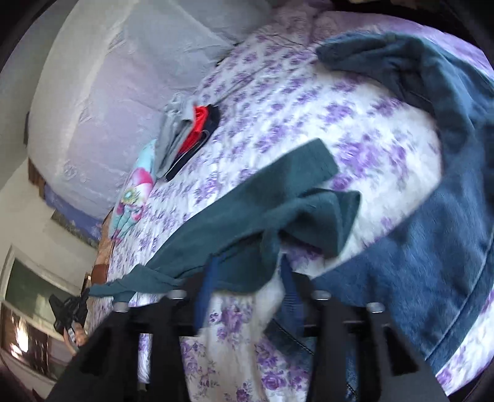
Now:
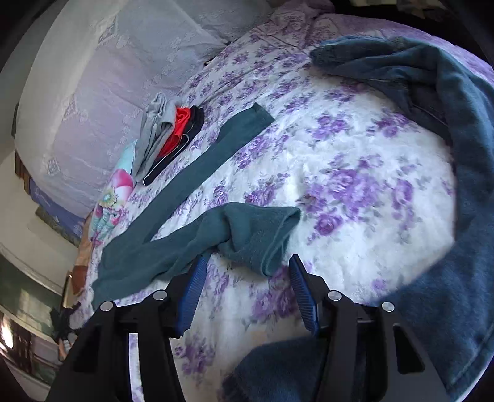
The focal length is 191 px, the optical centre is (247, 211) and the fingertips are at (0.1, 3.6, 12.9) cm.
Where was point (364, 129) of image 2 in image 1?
[365, 112]
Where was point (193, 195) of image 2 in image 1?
[218, 180]
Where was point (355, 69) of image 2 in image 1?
[356, 63]
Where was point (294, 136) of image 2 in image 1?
[308, 122]
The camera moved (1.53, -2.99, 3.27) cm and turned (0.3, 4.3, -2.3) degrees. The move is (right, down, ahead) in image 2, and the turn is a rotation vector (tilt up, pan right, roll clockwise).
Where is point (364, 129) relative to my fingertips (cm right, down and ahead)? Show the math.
Same point in image 1: (365, 112)
Lens distortion: too large to triangulate
Depth ≈ 14.8 cm
Right of the camera ≈ 11.3 cm
Down from the camera ≈ -8.0 cm
Offset = (right, down, depth) - fingertips = (11.3, -8.0, 14.8) - (0.1, 3.6, 12.9) = (11.2, -11.6, 1.9) cm
If I closed now, would that point be between the fingertips? no
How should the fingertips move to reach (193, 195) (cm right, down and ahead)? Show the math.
Same point in image 1: (218, 180)
Lens distortion: small
Corrected for the turn = (218, 180) rotated by (-0.3, -4.3, 2.3) degrees = (204, 179)
Disparity in y = 179 - 195 = -16 px
Pixels from centre = 179 - 211 = -32 px
Depth = (focal length × move down - pixels from centre × move ahead) / disparity = (191 × (-2.99) - (-32) × 3.27) / (-16) = (-571.09 - (-104.64)) / (-16) = -466.45 / (-16) = 29.2 cm
Right of the camera ≈ -8.6 cm
Down from the camera ≈ -2.5 cm
Offset = (right, down, depth) - fingertips = (-8.6, -2.5, 29.2) - (0.1, 3.6, 12.9) = (-8.7, -6.1, 16.3) cm
If I closed now, would that point be between the fingertips? no
